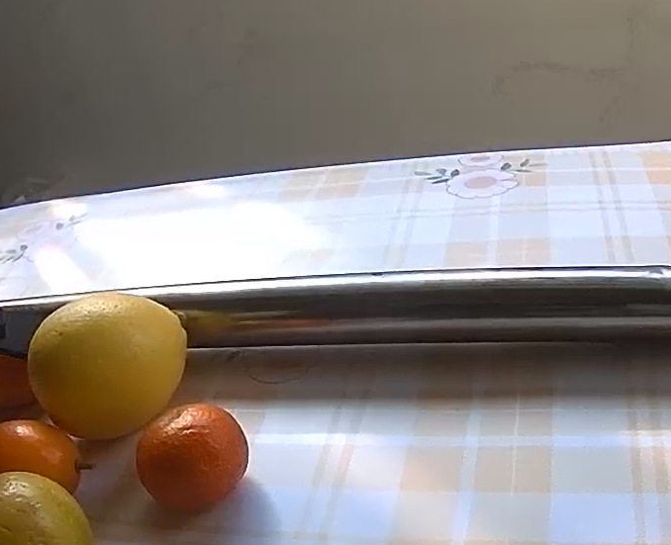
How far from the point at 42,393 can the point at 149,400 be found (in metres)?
0.042

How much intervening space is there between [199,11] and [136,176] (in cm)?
43.0

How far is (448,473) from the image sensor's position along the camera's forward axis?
23.3 cm

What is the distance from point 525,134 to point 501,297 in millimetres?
1217

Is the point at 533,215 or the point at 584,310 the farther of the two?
the point at 533,215

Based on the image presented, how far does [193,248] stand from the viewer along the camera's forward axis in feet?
1.328

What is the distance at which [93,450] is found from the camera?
276mm

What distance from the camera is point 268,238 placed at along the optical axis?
0.395 metres

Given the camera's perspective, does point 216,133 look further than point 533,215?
Yes

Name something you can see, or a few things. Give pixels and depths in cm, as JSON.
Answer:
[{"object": "big lemon", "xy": [107, 364], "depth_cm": 25.6}, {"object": "long steel pole", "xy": [560, 304], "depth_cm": 26.2}]

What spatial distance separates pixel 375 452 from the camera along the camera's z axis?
248 millimetres

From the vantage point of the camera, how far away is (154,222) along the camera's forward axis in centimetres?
45.2

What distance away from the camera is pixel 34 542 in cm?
19.7

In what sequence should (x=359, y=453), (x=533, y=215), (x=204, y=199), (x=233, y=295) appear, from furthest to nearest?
(x=204, y=199), (x=533, y=215), (x=233, y=295), (x=359, y=453)

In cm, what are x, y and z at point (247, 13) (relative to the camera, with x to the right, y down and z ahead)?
(-16.3, -51.9, 139.9)

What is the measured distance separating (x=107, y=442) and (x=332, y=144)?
1284 millimetres

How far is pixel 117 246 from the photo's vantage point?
43.3 cm

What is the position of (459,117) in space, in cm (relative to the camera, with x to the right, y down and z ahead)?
(24.4, -31.0, 142.6)
